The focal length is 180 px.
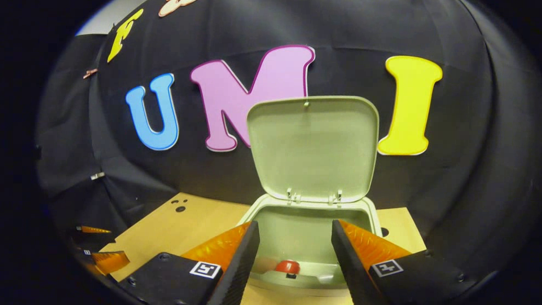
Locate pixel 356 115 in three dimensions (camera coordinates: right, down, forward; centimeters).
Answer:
(11.2, -5.7, 20.8)

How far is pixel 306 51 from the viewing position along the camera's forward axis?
12.84 inches

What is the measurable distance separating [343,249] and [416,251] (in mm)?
483

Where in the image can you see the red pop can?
(289, 266)

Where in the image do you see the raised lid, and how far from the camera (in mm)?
[313, 147], 252 mm

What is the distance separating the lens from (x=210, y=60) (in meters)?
0.399

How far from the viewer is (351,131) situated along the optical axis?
0.221 meters

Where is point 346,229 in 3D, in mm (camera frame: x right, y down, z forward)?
(58, 70, 118)

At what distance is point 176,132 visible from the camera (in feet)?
1.794

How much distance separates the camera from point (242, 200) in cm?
67.4

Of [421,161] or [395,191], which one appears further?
[395,191]

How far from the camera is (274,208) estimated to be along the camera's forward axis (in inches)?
12.32

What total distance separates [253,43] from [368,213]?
473mm

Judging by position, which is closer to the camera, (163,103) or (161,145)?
(163,103)

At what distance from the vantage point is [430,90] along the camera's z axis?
10.26 inches

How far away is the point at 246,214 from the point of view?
0.266 meters

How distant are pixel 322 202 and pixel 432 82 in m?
0.414

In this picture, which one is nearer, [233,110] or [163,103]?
[233,110]

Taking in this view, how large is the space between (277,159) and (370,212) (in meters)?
0.177
